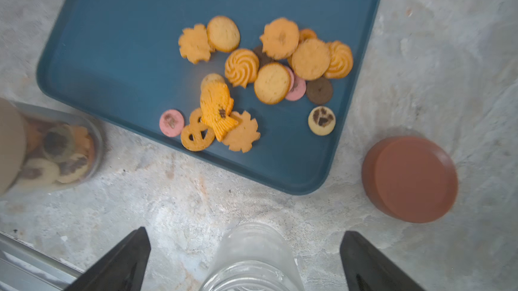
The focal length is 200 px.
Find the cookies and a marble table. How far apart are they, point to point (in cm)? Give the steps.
Cookies: pixel (276, 68), depth ~ 21.9 cm
Marble table: pixel (431, 27), depth ~ 23.6 cm
Gap across the image ~ 19.2 cm
Depth gap = 23.6 - 21.9 = 1.7 cm
Total distance = sqrt(gap across the image**2 + depth gap**2) = sqrt(19.2**2 + 1.7**2) = 19.3 cm
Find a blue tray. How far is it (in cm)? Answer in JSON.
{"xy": [115, 27], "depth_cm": 26.7}
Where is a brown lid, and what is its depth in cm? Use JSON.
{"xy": [410, 180], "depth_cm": 20.3}
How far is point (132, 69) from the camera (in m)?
0.258
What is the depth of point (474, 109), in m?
0.223
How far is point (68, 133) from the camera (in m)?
0.210
